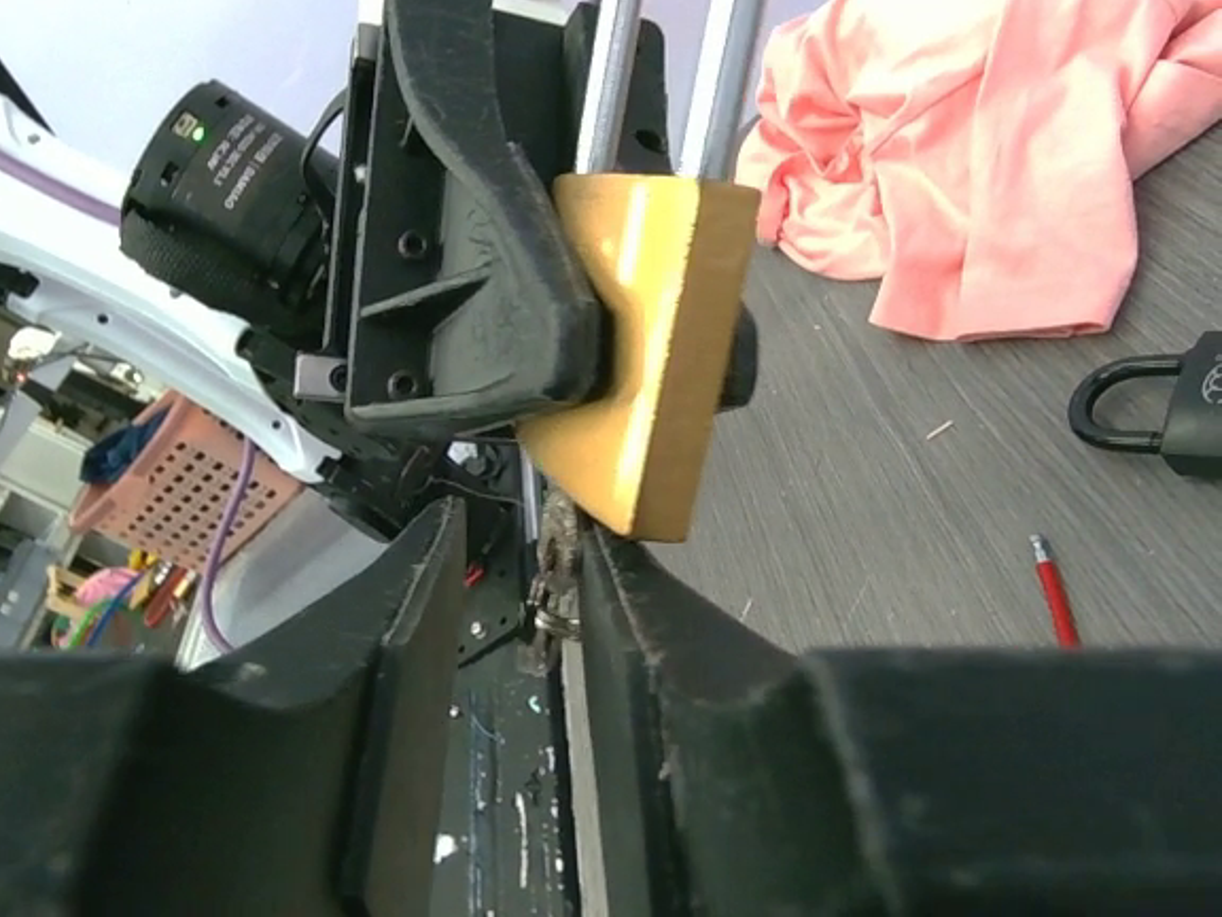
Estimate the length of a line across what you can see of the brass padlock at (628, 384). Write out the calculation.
Actual span: about 4.4 cm
Edges: (607, 526), (660, 177)
Span in the image = sqrt((660 - 607)^2 + (526 - 177)^2) = 353 px
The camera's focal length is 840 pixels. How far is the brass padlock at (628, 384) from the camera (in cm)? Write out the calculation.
Distance = focal length * actual span / span in the image = 840 * 4.4 / 353 = 10.5 cm
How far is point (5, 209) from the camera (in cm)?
35.3
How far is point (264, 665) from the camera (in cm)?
7.4
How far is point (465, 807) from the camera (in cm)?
47.6
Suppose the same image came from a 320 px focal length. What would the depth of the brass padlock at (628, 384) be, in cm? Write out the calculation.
Distance = focal length * actual span / span in the image = 320 * 4.4 / 353 = 4.0 cm
